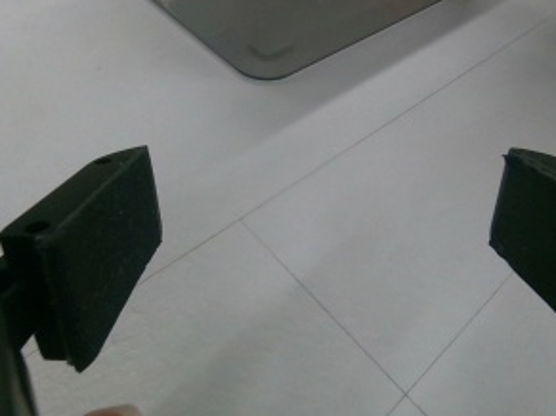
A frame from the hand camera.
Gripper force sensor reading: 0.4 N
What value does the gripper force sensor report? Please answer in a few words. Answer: 0.4 N
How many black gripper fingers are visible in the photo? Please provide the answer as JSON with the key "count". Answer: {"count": 2}
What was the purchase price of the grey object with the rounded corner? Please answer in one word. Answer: Unknown
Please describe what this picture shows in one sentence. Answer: The picture shows black gripper fingers above a pale surface marked with thin lines, with part of a grey object with a rounded corner at the top.
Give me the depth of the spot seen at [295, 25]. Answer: 26.3 centimeters
